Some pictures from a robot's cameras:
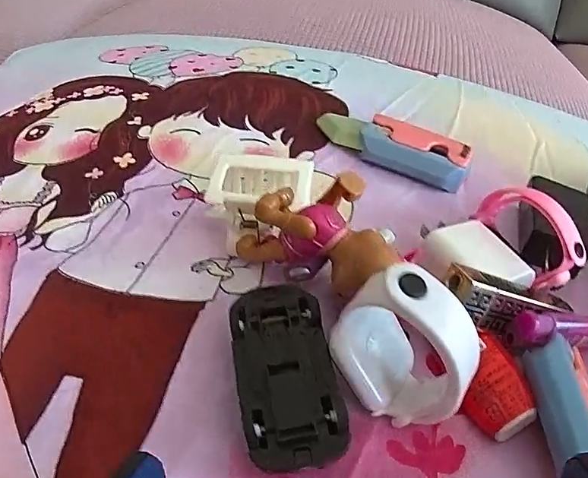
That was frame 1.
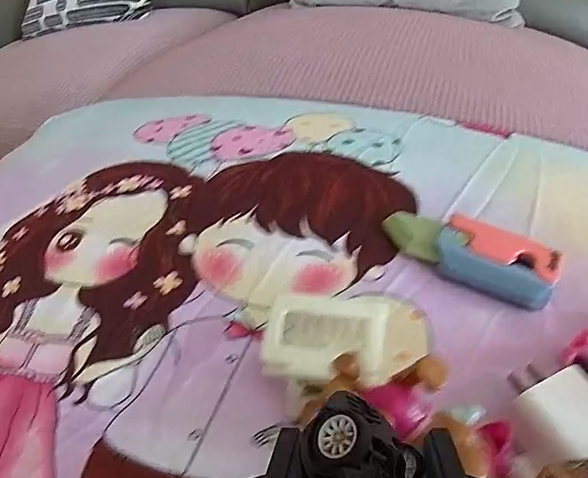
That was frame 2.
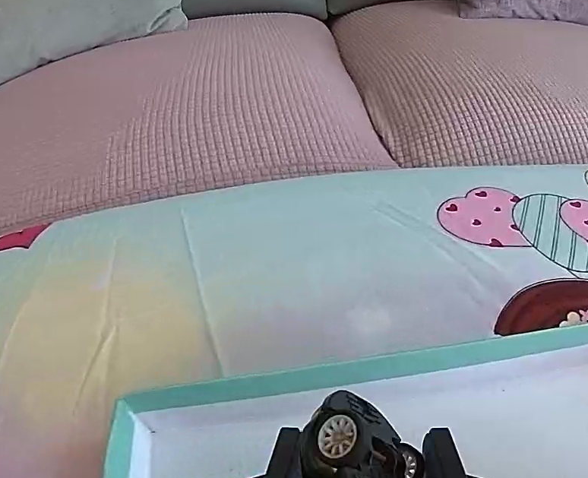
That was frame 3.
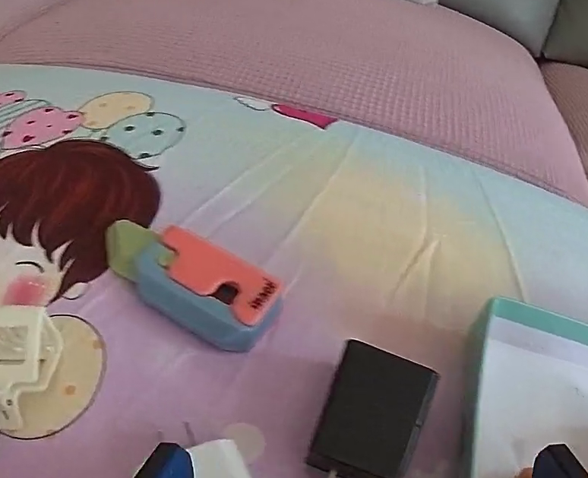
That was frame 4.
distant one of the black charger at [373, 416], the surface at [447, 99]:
surface at [447, 99]
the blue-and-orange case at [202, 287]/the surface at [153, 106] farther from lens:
surface at [153, 106]
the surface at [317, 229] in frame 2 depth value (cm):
27.8
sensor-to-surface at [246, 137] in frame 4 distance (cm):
32.4
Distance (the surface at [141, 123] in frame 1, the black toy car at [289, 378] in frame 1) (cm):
22.7
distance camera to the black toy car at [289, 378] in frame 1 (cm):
15.1
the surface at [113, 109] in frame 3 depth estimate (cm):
46.3
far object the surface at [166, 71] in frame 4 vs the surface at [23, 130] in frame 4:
surface at [166, 71] in frame 4
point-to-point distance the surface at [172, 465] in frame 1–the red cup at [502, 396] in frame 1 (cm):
12.6
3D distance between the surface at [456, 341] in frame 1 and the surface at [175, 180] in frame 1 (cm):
19.4
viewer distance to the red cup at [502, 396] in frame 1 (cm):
15.7
